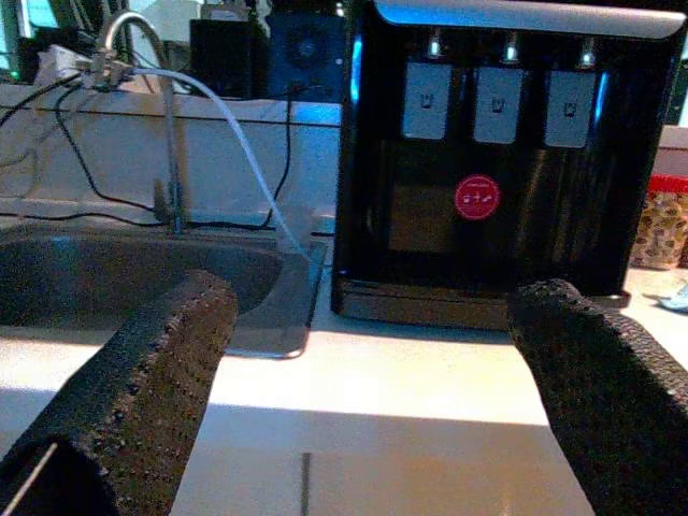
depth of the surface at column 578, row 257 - 0.435 meters
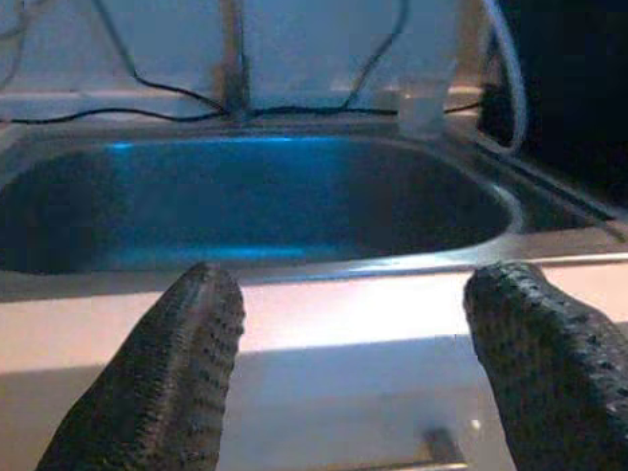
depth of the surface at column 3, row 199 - 0.502 meters
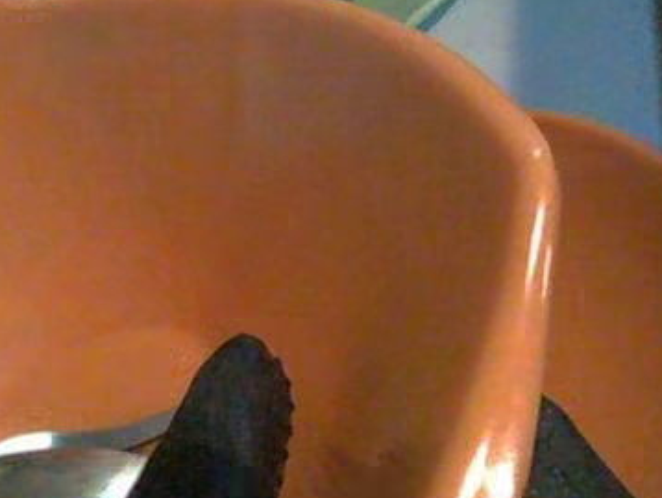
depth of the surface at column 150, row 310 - 0.167 meters
